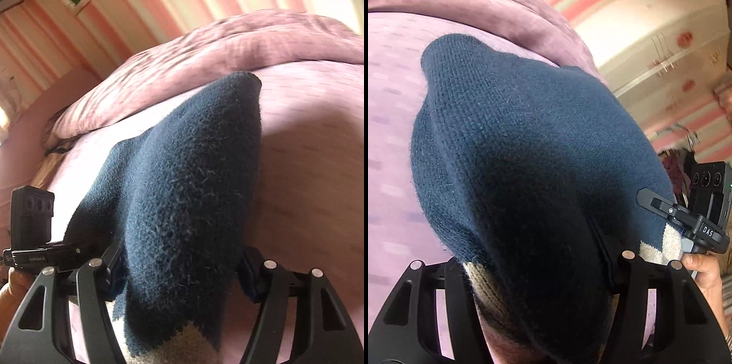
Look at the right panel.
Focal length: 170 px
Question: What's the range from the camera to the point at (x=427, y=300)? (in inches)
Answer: roughly 1.8 in

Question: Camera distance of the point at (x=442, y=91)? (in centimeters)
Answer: roughly 7.7 cm

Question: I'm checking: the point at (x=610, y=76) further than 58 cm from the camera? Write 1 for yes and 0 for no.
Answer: 1

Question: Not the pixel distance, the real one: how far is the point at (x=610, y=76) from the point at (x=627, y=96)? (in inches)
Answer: roughly 13.6 in

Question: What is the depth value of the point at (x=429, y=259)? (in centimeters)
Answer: roughly 10.1 cm

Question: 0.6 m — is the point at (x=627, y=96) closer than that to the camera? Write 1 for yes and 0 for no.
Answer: 0

